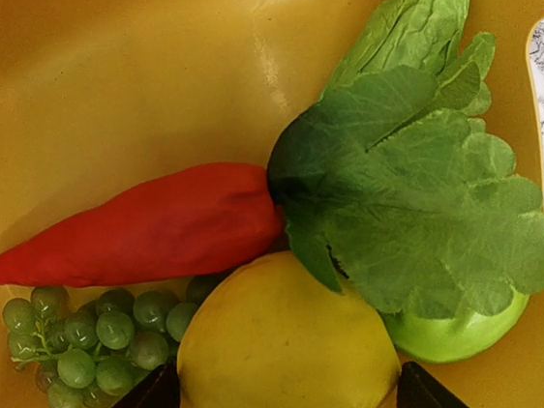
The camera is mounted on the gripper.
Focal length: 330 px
Of the pair the surface at column 45, row 350 and the surface at column 483, row 186, the one farther out is the surface at column 45, row 350.
In camera coordinates, the surface at column 313, row 235 has a depth of 9.2 cm.
From the lens, the surface at column 58, row 274 is about 12.3 cm away.
